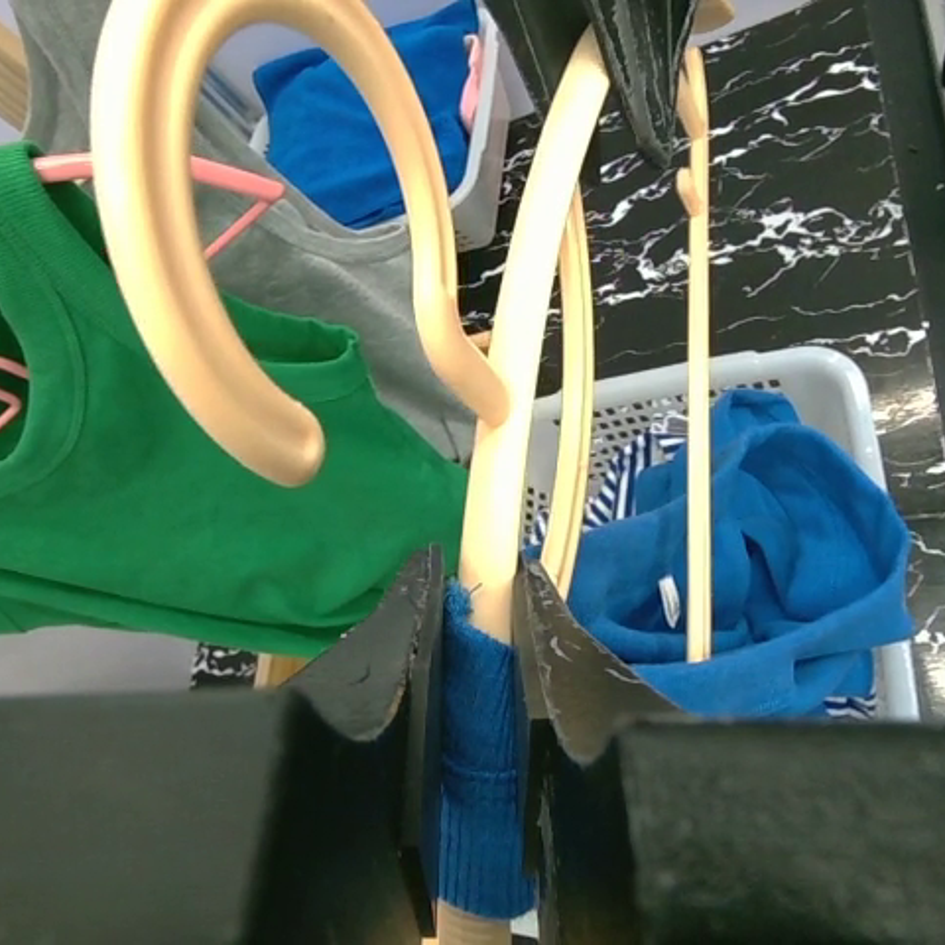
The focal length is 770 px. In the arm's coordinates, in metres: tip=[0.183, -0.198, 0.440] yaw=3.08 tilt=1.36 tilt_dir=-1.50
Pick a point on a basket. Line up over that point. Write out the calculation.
Basket: pixel (823, 384)
Going straight down, the gripper lands at: (487, 579)
Offset right in the picture ≈ 0.050 m
Offset up in the picture ≈ 0.215 m
Picture right, in the arm's axes = (cos(yaw), sin(yaw)) = (cos(3.08), sin(3.08)) = (-0.998, 0.062)
Picture up, in the arm's axes = (-sin(yaw), cos(yaw)) = (-0.062, -0.998)
Move = offset right × picture right + offset up × picture up = 0.050 × (-0.998, 0.062) + 0.215 × (-0.062, -0.998) = (-0.063, -0.211) m
Goal = tip + move = (0.183, -0.198) + (-0.063, -0.211) = (0.120, -0.409) m
Length of the move = √((-0.063)² + (-0.211)²) = 0.220 m
Already lined up (within 0.02 m)? 0.220 ≥ 0.02, so no
